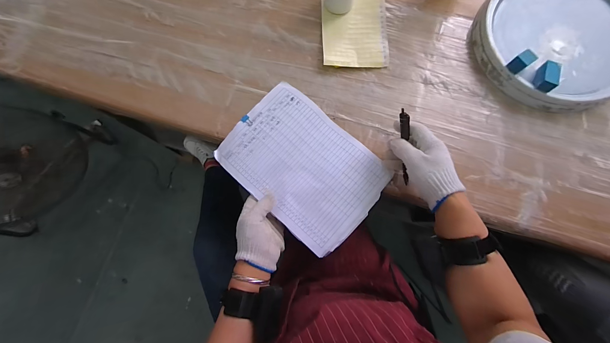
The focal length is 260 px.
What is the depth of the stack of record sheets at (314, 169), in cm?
48.7
